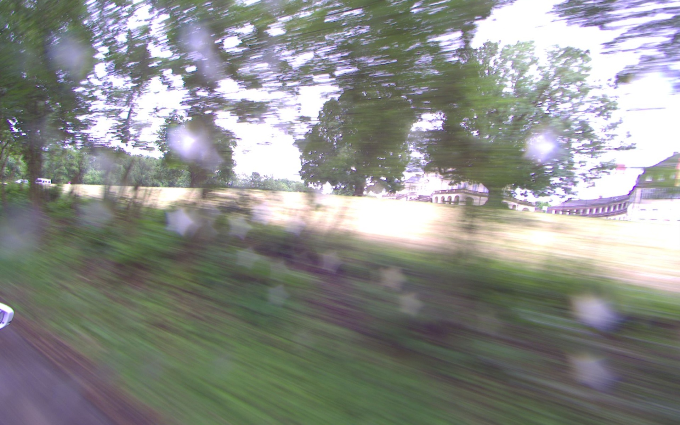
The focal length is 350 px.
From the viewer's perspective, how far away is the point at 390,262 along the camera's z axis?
6.47 metres

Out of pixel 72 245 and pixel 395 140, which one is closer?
pixel 395 140

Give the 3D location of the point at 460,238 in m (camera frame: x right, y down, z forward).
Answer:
(1.26, 0.17, 3.73)

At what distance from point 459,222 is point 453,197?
0.27 metres

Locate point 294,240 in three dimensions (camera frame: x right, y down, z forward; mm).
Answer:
(-966, 362, 7167)

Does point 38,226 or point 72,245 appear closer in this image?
point 72,245

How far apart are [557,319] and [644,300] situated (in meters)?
1.49

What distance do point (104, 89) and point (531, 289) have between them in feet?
31.2

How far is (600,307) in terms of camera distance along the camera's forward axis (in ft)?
16.1

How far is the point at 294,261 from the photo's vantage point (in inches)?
270

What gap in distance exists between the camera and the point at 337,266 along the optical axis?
6.64m

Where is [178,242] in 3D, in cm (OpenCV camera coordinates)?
(-343, 42, 737)

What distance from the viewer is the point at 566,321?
4548 millimetres

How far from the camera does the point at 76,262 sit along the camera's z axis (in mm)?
6861

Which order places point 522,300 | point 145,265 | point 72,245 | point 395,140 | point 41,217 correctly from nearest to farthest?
point 522,300 < point 395,140 < point 145,265 < point 72,245 < point 41,217

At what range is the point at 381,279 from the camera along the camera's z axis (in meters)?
5.80

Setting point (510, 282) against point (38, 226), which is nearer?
point (510, 282)

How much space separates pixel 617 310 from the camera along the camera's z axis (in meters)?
5.01

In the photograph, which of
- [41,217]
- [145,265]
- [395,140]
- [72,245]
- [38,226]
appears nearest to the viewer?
[395,140]

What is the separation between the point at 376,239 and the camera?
33.9 feet

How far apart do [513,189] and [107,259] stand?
7.47 metres

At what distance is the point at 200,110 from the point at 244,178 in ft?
7.07

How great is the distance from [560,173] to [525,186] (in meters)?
44.5
